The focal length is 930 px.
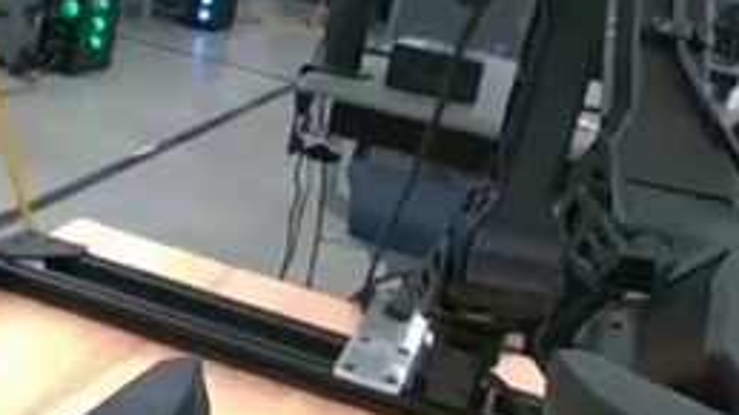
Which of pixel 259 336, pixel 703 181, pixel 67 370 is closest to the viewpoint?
pixel 703 181

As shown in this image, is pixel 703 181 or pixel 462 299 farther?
pixel 462 299

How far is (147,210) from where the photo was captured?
10.876 feet

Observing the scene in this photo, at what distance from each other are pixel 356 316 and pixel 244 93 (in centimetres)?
445.3

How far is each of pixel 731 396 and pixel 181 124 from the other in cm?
428.6

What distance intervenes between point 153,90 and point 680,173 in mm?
4759

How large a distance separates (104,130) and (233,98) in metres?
1.046

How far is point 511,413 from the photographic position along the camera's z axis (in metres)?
0.689

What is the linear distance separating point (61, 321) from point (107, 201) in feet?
8.861

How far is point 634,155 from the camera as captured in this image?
428 millimetres

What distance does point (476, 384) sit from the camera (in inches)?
26.39

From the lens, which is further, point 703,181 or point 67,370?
point 67,370

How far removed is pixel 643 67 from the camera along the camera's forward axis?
449mm

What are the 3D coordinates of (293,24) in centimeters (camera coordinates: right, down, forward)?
(-49.9, -117.3, 594.2)

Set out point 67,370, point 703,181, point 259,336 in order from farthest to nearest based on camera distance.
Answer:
point 259,336
point 67,370
point 703,181

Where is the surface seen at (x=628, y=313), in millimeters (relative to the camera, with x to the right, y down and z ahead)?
(107, 44, 398)

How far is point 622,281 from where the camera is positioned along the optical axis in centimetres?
39.7

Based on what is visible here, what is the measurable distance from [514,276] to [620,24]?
0.209 metres

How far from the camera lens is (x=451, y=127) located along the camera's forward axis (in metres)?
1.067

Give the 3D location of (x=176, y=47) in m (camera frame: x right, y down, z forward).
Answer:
(-1.223, -1.007, 5.760)

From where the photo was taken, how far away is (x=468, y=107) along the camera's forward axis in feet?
3.572

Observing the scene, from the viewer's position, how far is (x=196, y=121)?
4.559 meters

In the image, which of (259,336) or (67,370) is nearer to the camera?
(67,370)
